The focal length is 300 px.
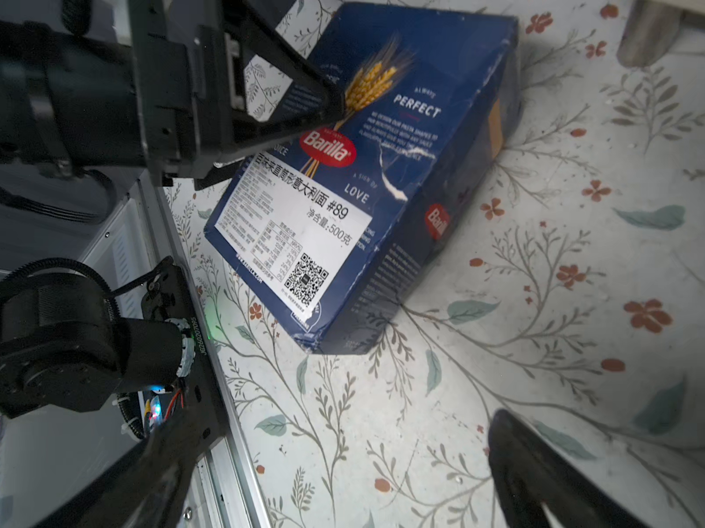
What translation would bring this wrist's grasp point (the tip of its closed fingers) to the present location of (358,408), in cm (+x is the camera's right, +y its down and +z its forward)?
(0.8, 4.8, 11.8)

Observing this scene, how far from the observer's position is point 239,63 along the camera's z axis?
0.410ft

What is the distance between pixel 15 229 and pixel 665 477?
2.371 ft

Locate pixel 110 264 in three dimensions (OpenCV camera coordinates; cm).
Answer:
(-36.8, 0.0, 43.7)

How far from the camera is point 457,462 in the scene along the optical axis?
0.179 m

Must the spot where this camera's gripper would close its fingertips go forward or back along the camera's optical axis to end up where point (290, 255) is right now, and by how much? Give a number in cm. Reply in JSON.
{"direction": "forward", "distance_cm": 8.4}

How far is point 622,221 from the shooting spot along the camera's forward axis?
16.9cm

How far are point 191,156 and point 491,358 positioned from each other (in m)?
0.192

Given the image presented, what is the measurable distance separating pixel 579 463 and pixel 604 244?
0.359 feet

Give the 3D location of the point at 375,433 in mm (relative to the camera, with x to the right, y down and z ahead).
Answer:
(15, 108, 204)

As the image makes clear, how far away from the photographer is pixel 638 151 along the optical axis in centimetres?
17.3

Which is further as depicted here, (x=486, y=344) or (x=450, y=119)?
(x=486, y=344)

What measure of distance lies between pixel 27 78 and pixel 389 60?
174mm

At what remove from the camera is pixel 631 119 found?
177 mm

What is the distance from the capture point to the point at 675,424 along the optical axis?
14.3cm

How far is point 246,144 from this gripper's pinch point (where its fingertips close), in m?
0.111

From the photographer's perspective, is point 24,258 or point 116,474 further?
point 24,258

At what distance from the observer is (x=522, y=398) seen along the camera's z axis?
172 mm

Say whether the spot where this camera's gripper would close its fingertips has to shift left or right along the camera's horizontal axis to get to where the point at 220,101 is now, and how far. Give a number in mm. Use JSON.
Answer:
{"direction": "left", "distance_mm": 49}

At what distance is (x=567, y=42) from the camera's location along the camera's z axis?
0.667 feet

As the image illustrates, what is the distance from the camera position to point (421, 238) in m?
0.179

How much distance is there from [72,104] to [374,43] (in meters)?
0.165

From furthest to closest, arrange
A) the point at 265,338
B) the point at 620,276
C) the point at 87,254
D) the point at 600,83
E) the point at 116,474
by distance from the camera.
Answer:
the point at 87,254 > the point at 265,338 > the point at 600,83 > the point at 620,276 > the point at 116,474

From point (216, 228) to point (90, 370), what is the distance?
13.1 centimetres

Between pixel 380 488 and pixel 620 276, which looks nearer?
pixel 620 276

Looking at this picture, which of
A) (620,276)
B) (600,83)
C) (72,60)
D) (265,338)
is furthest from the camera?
(265,338)

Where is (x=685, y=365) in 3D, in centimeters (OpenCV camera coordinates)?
(15.7, 4.5, 14.6)
